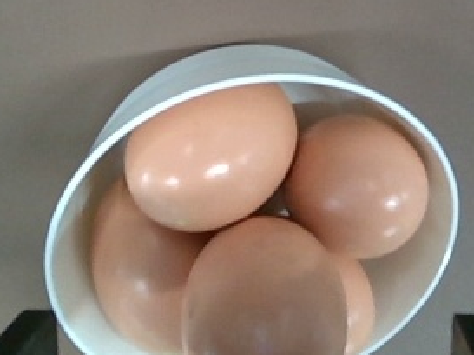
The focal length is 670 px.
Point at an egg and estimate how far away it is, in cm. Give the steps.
Location: (205, 162)
Edge pixels: (131, 188), (296, 133)
Apparent span = √((296 - 131)² + (188 - 133)²) = 174 px
Physical span ≈ 4.6 cm
Depth = focal length × physical span / apparent span = 670 × 4.6 / 174 = 17.7 cm
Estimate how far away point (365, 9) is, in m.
0.215
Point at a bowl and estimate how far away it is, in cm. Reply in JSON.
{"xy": [82, 319], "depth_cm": 19.2}
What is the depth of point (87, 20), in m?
0.197
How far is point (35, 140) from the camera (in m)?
0.210
